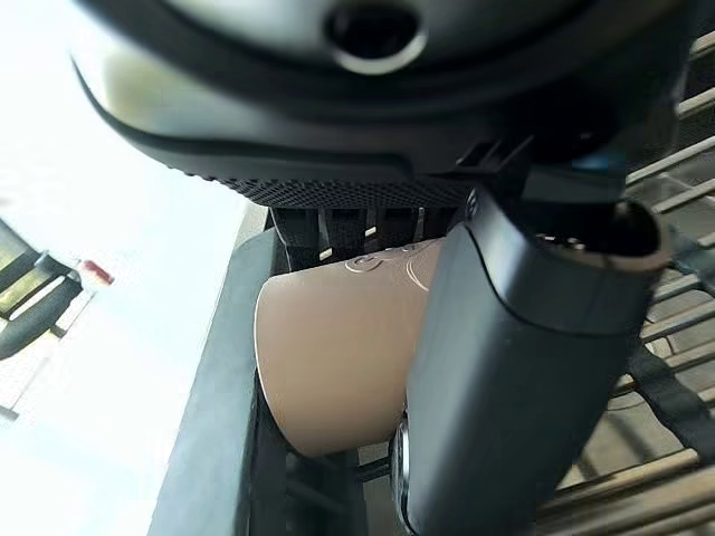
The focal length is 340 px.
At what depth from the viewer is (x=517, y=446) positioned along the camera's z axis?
67 mm

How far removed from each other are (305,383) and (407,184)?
0.055 meters

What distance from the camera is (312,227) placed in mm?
123

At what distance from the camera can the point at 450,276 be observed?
0.065 m

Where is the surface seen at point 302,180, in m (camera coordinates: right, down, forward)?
(-0.014, -0.019, 0.067)

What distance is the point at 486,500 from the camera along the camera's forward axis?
74mm

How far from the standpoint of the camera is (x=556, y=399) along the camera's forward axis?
0.203ft

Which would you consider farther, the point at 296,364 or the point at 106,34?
the point at 296,364

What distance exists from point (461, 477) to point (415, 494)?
0.048 feet

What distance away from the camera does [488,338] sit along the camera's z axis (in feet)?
0.191

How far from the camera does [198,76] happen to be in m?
0.045

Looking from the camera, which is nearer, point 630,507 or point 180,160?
point 180,160

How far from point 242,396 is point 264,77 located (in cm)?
8.3

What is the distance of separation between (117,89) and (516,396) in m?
0.080

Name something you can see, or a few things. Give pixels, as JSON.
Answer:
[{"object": "cup", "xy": [334, 367]}]

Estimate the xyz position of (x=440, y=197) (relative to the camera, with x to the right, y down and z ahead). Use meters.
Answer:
(0.014, -0.017, 0.071)

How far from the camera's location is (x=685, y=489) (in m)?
0.093

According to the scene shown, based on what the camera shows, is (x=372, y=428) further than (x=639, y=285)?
Yes
